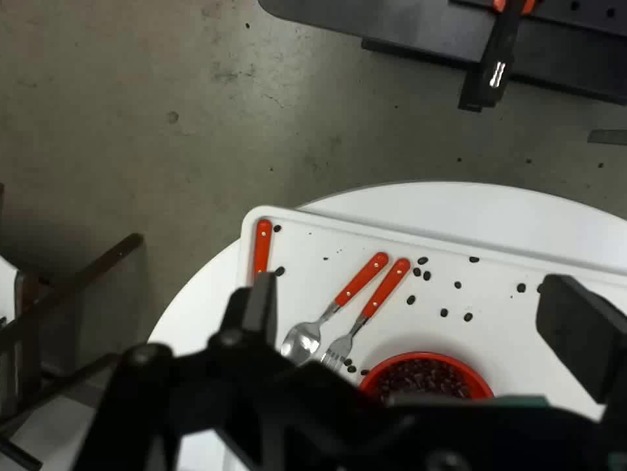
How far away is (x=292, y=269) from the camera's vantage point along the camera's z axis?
618 mm

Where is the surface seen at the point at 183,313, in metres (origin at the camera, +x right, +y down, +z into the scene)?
(-0.182, 0.108, 0.671)

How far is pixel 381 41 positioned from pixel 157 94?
1.215 m

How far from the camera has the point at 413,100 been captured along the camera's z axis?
52.34 inches

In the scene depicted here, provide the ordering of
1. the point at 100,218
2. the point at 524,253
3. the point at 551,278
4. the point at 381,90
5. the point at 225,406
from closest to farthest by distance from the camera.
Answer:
the point at 225,406 < the point at 551,278 < the point at 524,253 < the point at 381,90 < the point at 100,218

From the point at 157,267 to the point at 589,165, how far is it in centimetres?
135.4

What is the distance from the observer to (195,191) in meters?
1.531

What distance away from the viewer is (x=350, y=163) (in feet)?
4.631

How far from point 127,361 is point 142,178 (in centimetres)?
155.1

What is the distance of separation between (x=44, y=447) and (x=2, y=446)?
0.797 ft

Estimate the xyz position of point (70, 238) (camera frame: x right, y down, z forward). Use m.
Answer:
(-0.845, 0.010, 1.668)

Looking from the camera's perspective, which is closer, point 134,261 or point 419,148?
point 419,148

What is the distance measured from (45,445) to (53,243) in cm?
66.2

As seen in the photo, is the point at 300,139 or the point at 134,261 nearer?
the point at 300,139

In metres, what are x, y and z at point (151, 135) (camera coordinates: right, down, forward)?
(-0.509, -0.314, 1.511)

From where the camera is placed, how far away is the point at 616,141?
614mm

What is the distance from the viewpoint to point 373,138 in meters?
1.379

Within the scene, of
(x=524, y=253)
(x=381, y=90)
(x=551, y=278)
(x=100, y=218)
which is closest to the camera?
(x=551, y=278)

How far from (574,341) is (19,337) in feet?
3.968

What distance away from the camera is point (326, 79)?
136.0 centimetres

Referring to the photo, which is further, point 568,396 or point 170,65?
point 170,65

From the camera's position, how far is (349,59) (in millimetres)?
1333

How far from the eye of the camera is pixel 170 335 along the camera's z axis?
684mm
